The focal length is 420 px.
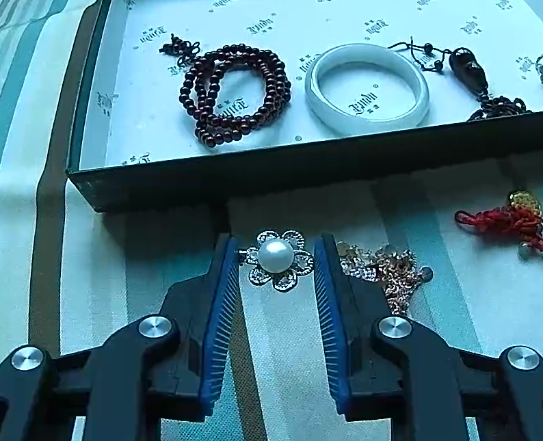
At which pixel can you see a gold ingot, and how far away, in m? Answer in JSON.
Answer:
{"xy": [510, 223], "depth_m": 0.174}

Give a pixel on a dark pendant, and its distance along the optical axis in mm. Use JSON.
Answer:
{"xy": [472, 72], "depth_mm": 213}

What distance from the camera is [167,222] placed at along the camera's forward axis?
0.189 m

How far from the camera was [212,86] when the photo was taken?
8.25 inches

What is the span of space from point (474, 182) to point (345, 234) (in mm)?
74

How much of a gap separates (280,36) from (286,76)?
0.125 ft

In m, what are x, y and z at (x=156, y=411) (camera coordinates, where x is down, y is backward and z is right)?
(0.036, -0.070, -0.021)

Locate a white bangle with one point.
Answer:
(368, 89)

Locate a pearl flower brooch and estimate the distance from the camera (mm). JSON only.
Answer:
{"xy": [277, 258], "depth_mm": 124}

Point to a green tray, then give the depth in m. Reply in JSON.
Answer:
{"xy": [346, 168], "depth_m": 0.185}

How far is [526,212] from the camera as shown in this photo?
17.5 cm

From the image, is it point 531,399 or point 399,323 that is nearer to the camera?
point 531,399

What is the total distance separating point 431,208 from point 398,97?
0.071 meters

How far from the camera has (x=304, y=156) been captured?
16.9 centimetres

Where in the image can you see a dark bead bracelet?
[233, 93]

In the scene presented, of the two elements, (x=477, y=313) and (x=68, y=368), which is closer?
(x=68, y=368)

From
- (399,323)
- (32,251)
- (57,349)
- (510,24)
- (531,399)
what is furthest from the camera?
(510,24)

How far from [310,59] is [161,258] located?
144mm

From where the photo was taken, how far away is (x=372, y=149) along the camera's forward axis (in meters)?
0.172

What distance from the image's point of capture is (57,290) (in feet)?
0.568

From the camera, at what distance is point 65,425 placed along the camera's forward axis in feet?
0.228

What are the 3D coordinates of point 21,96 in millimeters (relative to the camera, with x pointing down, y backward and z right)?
(-74, -231, -164)

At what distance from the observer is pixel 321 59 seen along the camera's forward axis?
221mm
